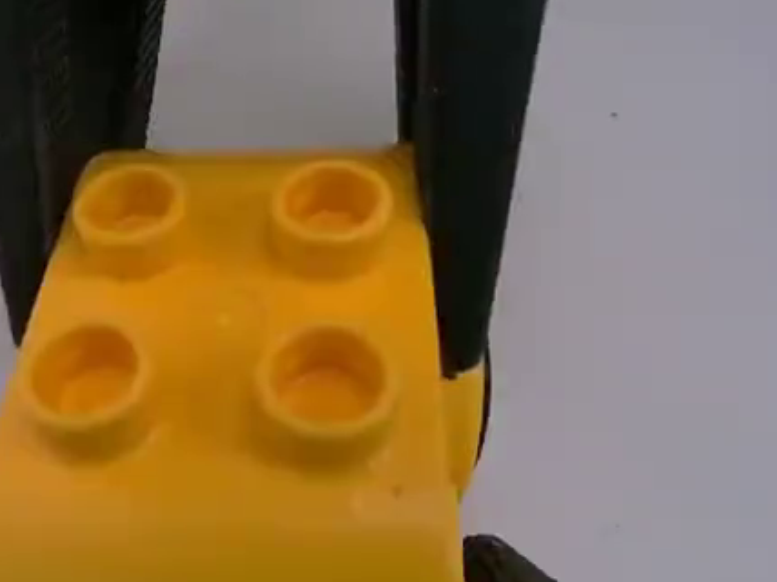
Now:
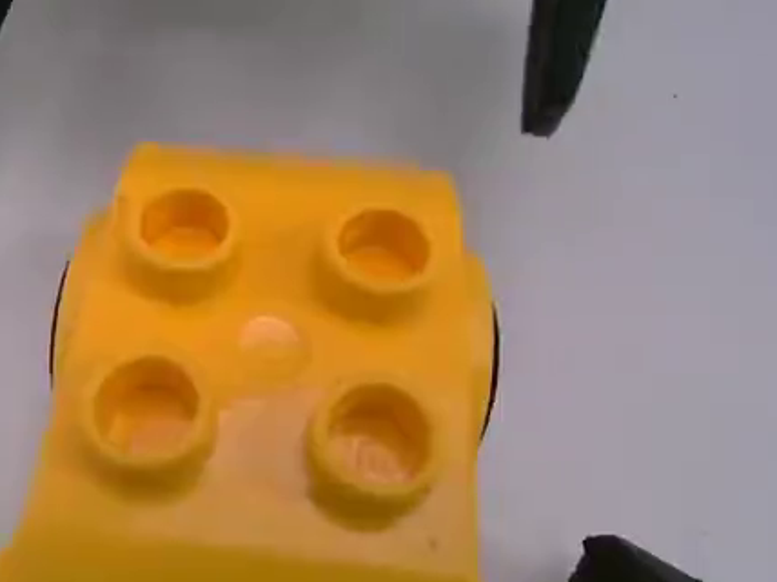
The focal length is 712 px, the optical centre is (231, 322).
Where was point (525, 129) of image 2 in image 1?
moved
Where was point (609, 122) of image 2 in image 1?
[548, 145]
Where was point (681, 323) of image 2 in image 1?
[612, 331]
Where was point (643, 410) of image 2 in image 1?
[570, 414]
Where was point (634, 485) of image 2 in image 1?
[557, 486]
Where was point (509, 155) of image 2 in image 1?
hidden
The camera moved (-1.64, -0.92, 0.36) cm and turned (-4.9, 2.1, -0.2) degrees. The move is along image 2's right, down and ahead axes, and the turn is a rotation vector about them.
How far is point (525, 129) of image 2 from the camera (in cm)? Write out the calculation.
Same point in image 1: it moved, so can't triangulate
Estimated depth ≈ 10.1 cm
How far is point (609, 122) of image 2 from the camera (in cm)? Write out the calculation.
Same point in image 1: (548, 145)
Lens distortion: small
With the camera's turn undone = (548, 145) rotated by (4.9, -2.1, 0.2) degrees = (525, 83)
Disparity in x = 525 - 609 = -84 px
Pixels from centre = 525 - 231 = 294 px
Depth = (focal length · move right - pixels from centre · move ahead) / disparity = (712 · (-1.64) - 294 · 0.36) / (-84) = (-1167.68 - 105.84) / (-84) = -1273.52 / (-84) = 15.2 cm
